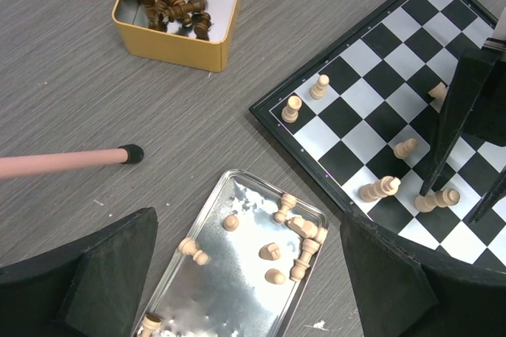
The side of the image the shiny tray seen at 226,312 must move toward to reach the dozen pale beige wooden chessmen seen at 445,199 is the right.
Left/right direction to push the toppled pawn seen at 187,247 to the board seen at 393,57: right.
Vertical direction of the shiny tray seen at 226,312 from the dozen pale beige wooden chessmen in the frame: down
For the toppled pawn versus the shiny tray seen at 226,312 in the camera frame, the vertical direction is up.
